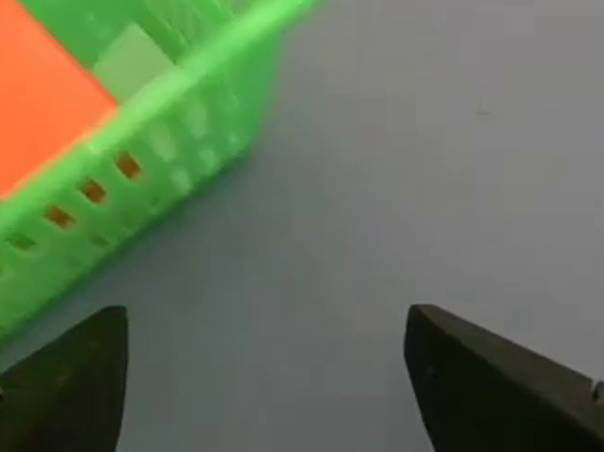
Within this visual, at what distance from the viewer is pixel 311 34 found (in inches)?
5.96

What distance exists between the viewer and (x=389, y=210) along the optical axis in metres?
0.137

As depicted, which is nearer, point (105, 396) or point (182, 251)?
point (105, 396)

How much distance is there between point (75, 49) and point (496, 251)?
0.112 metres

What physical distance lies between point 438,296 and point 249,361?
41 mm

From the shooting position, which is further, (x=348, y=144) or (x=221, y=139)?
(x=348, y=144)

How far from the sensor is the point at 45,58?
115 mm

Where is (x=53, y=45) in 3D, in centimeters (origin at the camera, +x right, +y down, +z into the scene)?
(-5.0, -3.6, 11.5)

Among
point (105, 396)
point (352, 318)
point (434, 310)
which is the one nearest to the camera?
point (105, 396)

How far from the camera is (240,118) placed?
0.385ft

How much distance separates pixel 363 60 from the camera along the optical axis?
0.148 metres

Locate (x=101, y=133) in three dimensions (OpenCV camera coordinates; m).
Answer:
(-0.029, -0.013, 0.084)

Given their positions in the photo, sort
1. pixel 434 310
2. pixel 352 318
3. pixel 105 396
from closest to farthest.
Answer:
pixel 105 396 < pixel 434 310 < pixel 352 318

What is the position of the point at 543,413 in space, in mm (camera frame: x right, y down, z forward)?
(27, 21, 74)

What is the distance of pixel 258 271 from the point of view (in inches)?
5.24

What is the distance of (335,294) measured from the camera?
0.131 meters

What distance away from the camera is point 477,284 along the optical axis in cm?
13.1

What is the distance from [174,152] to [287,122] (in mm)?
42

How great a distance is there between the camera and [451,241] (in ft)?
0.439

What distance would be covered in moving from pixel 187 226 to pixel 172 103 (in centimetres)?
5.3

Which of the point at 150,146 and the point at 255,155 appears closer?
the point at 150,146
